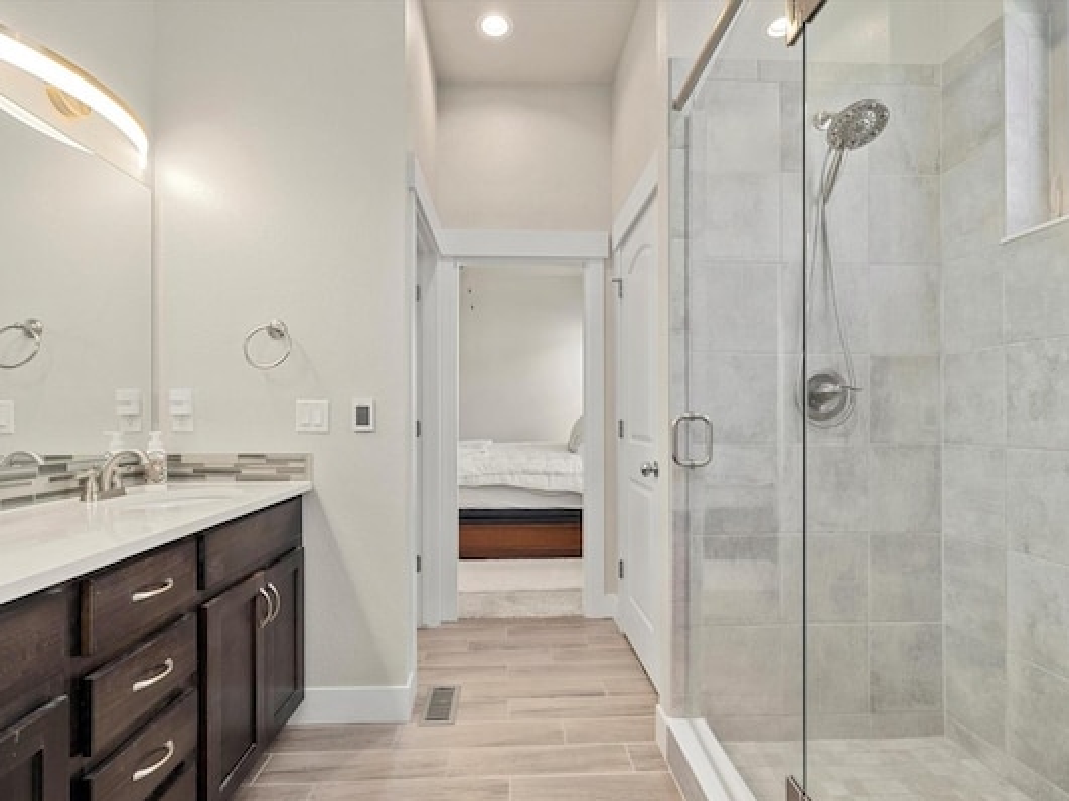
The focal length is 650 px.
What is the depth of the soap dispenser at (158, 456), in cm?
228.9
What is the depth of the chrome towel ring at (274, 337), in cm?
240.8
